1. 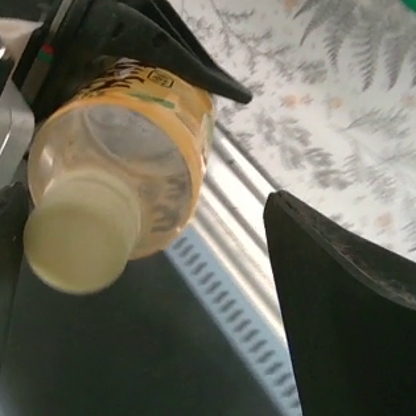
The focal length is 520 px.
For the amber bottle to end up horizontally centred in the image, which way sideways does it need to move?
right
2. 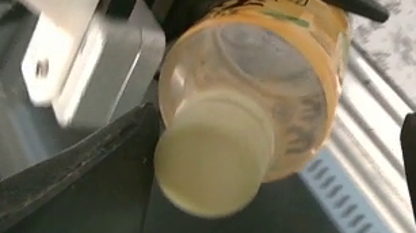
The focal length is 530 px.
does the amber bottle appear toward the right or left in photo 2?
right
